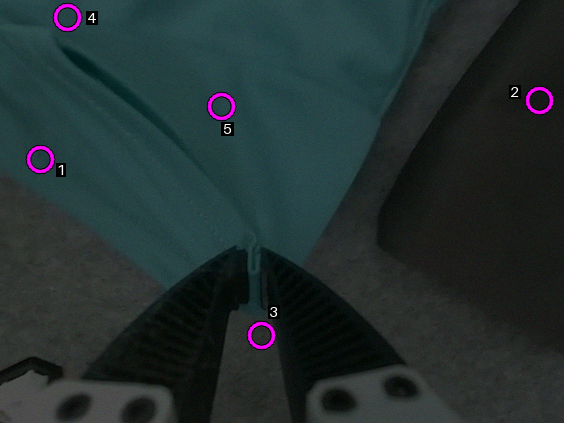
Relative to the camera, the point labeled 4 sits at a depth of 14.8 cm.
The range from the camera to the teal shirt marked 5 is 15.4 cm.
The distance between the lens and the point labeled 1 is 16.3 cm.
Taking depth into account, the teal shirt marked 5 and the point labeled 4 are 6.5 cm apart.
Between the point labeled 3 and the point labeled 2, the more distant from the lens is the point labeled 3.
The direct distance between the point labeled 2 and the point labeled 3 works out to 16.3 cm.
